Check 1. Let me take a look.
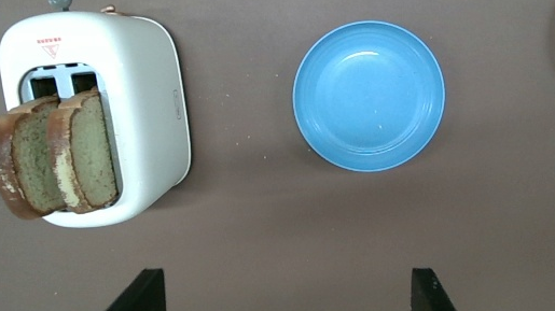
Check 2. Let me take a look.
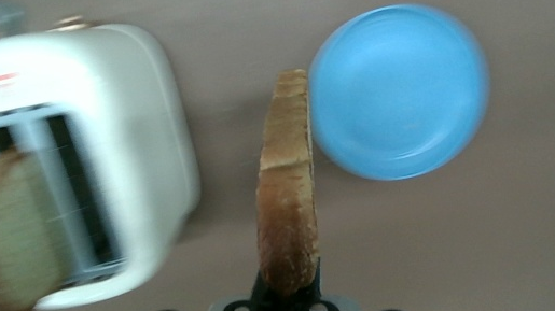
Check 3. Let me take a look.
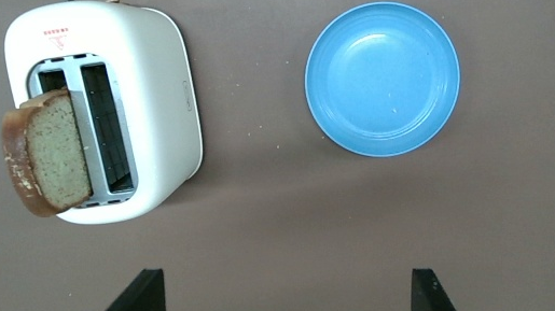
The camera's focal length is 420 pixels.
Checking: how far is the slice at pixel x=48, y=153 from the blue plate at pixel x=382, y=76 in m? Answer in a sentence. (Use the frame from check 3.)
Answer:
They're about 0.383 meters apart.
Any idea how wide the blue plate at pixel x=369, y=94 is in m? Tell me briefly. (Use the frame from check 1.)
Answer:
0.201 meters wide.
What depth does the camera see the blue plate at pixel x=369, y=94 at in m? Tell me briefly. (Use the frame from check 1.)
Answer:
0.563 meters from the camera.
